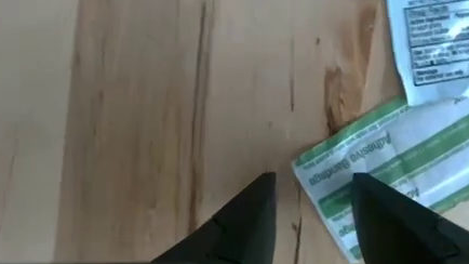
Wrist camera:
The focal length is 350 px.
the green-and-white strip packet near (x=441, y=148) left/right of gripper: Right.
